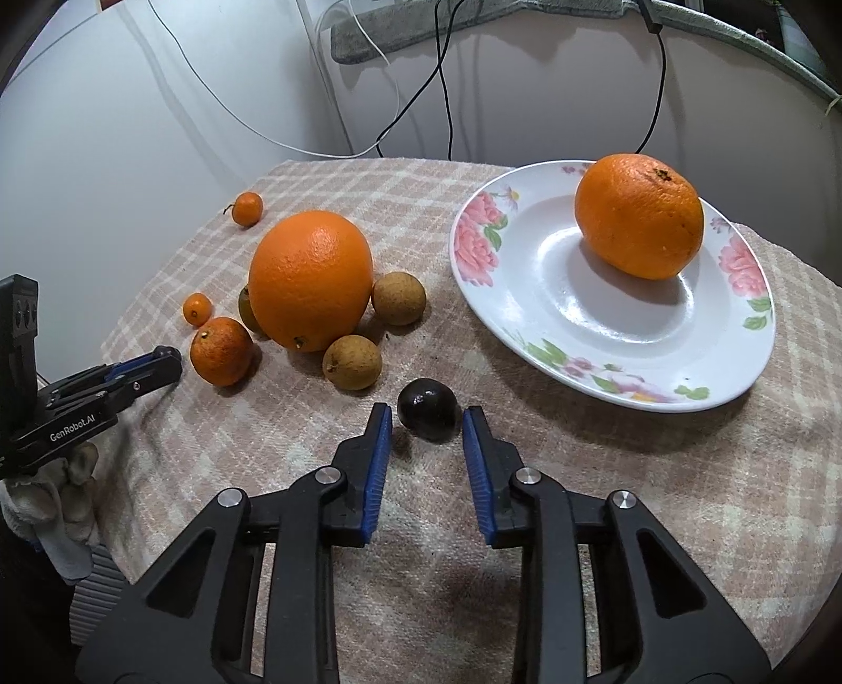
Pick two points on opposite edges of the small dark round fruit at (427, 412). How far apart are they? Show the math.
Physical span ≈ 2.3 cm
Endpoints: (416, 436), (442, 383)
Apparent span = √((442 - 416)² + (436 - 383)²) = 59 px
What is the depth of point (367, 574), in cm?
9.5
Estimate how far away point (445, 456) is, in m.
0.122
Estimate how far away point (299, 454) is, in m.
0.132
